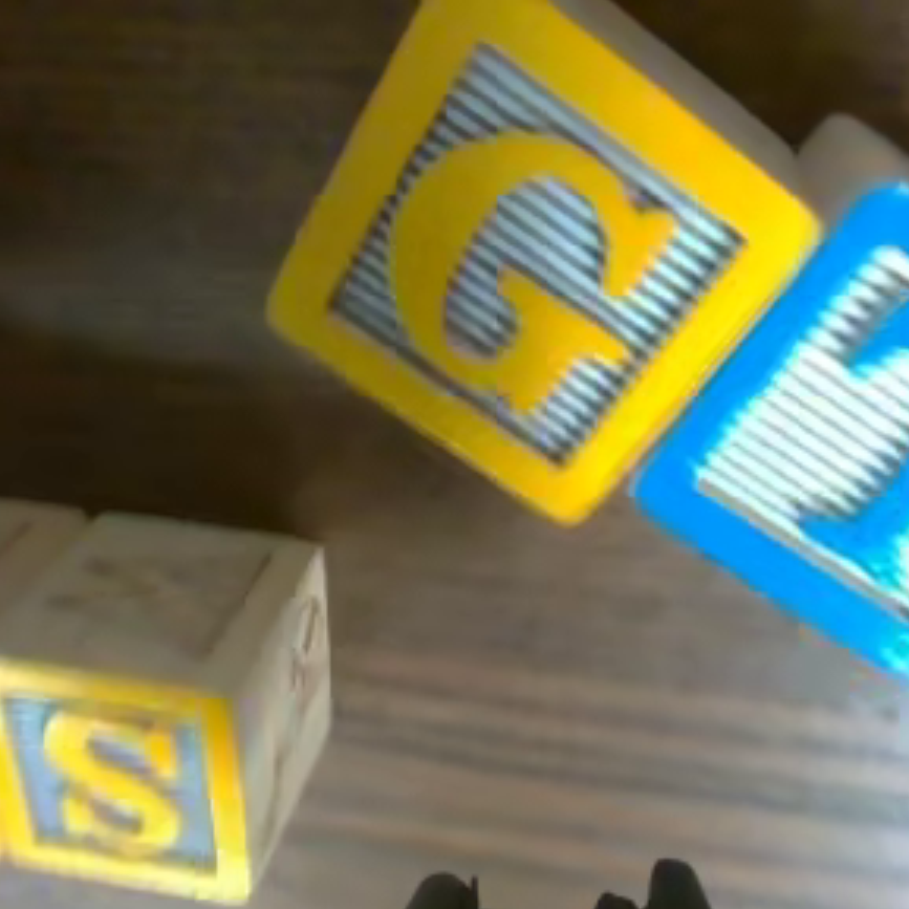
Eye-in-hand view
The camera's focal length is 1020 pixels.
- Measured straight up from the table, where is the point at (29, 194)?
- 0.0 inches.
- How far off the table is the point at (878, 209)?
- 1.2 inches.
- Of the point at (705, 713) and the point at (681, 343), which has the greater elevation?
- The point at (681, 343).
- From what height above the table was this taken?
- 4.0 inches.
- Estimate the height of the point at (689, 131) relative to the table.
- 1.2 inches.
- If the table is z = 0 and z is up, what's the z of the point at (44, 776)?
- 1.2 inches.
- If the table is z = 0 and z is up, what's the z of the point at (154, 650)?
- 1.0 inches.
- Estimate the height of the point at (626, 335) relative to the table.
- 1.2 inches.
